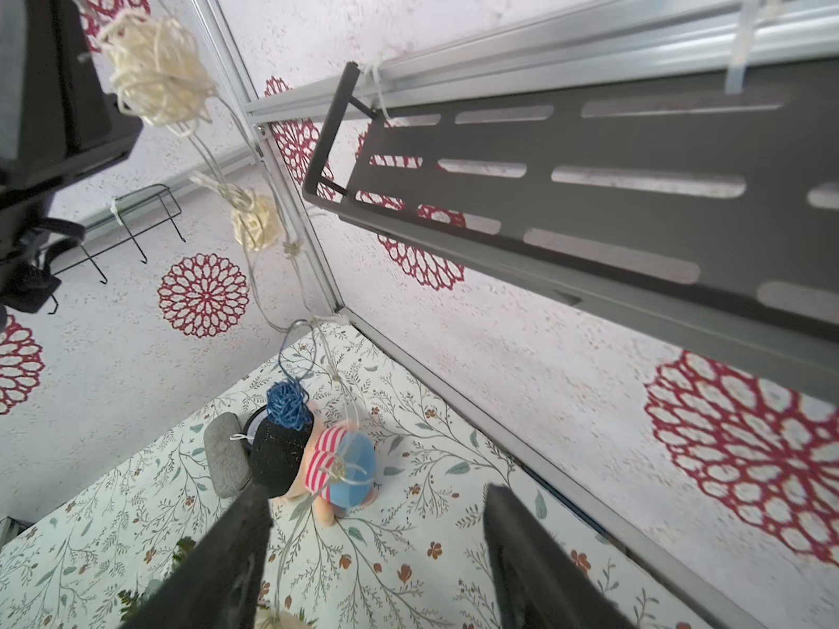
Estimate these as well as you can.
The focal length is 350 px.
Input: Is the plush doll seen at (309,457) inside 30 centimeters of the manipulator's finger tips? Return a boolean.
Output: false
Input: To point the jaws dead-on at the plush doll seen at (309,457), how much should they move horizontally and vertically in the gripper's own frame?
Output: 9.2 centimeters to the left, 28.4 centimeters down
